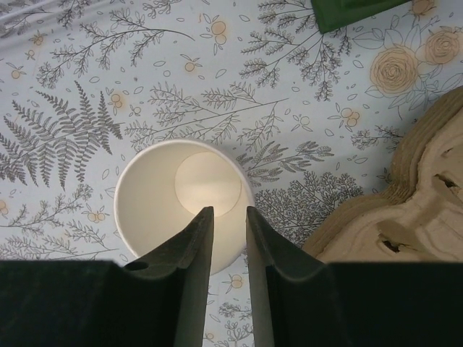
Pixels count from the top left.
The remaining forward travel before the fingers are even with the paper cup at (x=177, y=177) is 8 centimeters.
In the photo, the paper cup at (x=177, y=177) is found to the left of the gripper.
